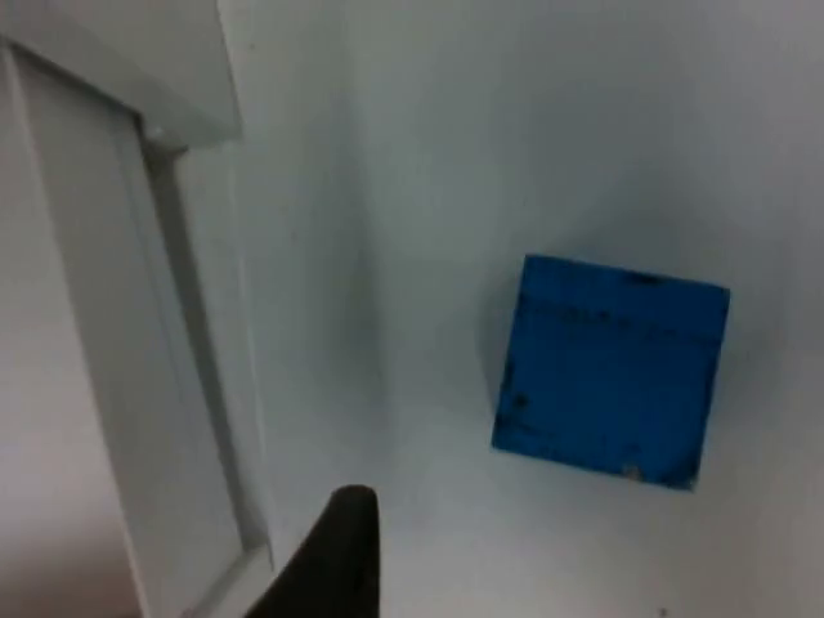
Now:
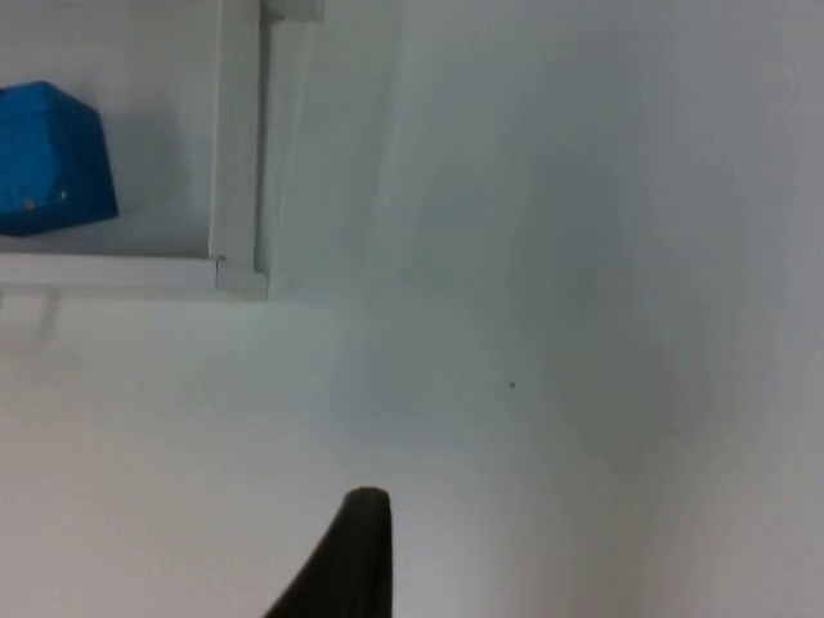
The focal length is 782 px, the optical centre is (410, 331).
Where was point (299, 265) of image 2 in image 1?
[308, 503]
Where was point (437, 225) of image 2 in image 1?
[483, 393]
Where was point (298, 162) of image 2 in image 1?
[262, 355]
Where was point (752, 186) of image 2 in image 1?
out of view
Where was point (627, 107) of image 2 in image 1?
[716, 134]
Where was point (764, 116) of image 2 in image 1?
out of view
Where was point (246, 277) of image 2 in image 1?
[235, 588]
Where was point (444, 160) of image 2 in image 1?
[465, 293]
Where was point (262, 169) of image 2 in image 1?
[216, 377]
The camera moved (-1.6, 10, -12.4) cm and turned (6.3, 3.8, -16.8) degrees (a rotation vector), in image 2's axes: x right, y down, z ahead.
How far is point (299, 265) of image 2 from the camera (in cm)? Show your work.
Same point in image 1: (308, 503)
Lens distortion: small
Corrected for the turn = (308, 503) rotated by (-6.3, -3.8, 16.8) degrees = (191, 551)
Shift in y = 551 - 265 = 286 px
Pixels from centre = 551 - 331 = 220 px
Depth = (focal length * move down - pixels from centre * move ahead) / shift = (782 * 10 - 220 * (-12.4)) / 286 = (7820 - (-2728)) / 286 = 10548 / 286 = 36.9 cm
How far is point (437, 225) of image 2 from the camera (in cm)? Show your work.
Same point in image 1: (483, 393)
Lens distortion: small
Corrected for the turn = (483, 393) rotated by (-6.3, -3.8, 16.8) degrees = (398, 490)
Shift in y = 490 - 225 = 265 px
Pixels from centre = 490 - 331 = 159 px
Depth = (focal length * move down - pixels from centre * move ahead) / shift = (782 * 10 - 159 * (-12.4)) / 265 = (7820 - (-1971.6)) / 265 = 9791.6 / 265 = 36.9 cm
